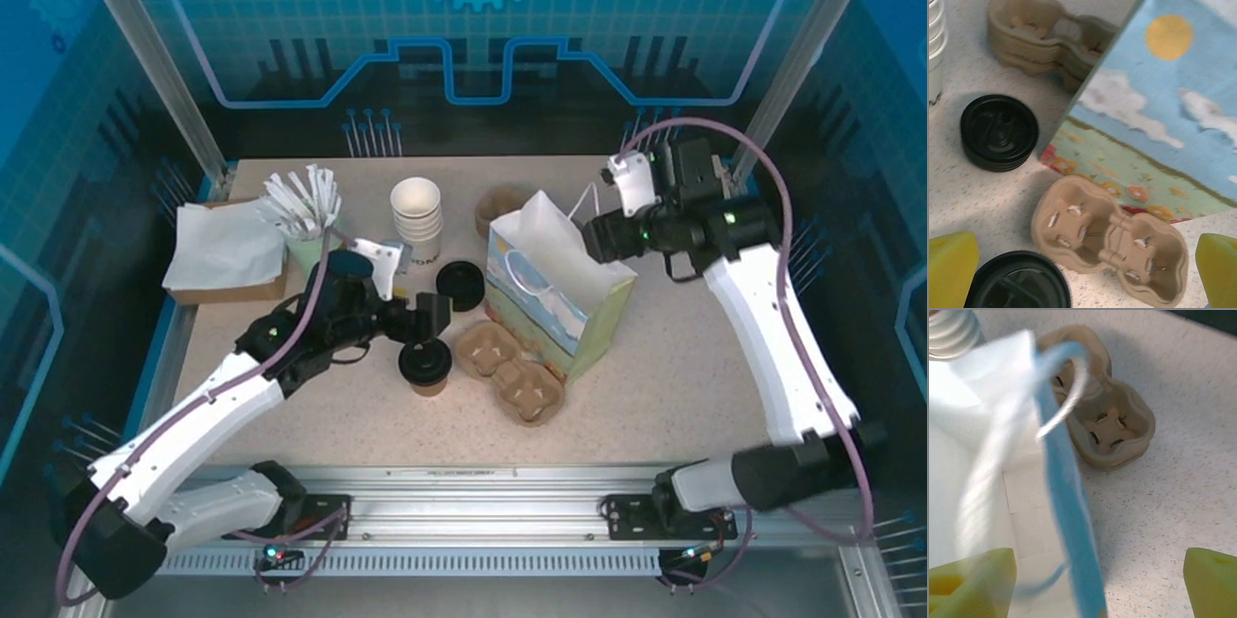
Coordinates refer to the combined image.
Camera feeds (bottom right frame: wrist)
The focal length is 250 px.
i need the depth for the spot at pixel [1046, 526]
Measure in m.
The camera is 0.384 meters from the spot at pixel [1046, 526].

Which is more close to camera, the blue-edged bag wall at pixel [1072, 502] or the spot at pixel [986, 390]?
The blue-edged bag wall at pixel [1072, 502] sits closer.

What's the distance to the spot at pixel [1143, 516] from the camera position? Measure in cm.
Around 38.3 centimeters.

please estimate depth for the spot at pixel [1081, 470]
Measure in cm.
40.5 centimeters or so.

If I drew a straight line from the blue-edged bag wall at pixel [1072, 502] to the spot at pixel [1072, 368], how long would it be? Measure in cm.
Approximately 29.9 centimeters.

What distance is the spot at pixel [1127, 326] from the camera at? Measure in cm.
Roughly 47.6 centimeters from the viewpoint.

